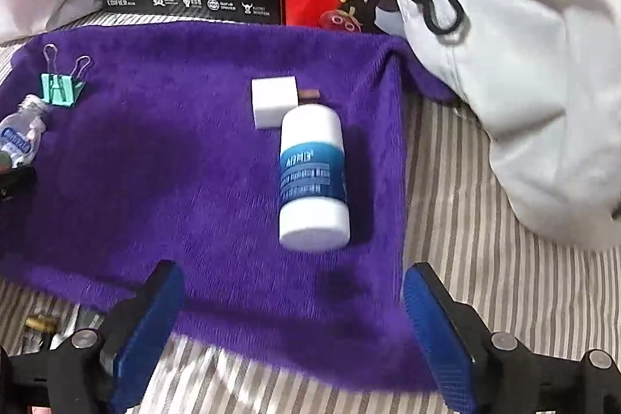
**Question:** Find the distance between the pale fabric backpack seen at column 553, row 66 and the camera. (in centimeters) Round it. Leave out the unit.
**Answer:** 14

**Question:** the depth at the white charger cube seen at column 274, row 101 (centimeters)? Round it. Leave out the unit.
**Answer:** 22

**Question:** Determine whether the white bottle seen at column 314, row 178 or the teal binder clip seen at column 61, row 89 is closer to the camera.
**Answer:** white bottle

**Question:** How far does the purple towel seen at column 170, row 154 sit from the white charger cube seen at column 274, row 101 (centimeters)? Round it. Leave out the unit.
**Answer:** 8

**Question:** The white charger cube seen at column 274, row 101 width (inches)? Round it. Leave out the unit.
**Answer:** 1

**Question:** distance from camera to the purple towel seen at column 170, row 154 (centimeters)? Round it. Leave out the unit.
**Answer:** 23

